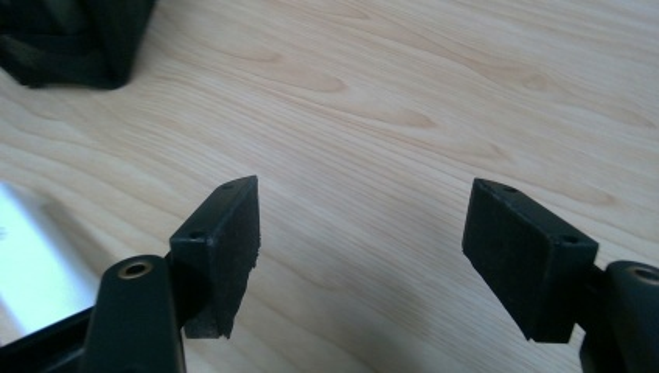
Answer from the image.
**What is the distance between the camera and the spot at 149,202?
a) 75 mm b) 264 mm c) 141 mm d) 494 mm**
c) 141 mm

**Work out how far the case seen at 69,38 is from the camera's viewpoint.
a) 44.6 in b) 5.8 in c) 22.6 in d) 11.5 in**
b) 5.8 in

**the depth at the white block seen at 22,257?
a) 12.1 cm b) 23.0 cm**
a) 12.1 cm

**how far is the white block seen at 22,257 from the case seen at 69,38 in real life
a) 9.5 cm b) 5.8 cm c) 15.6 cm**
a) 9.5 cm

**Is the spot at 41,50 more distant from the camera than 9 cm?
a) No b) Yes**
b) Yes

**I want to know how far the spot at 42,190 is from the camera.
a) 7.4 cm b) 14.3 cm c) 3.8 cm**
b) 14.3 cm

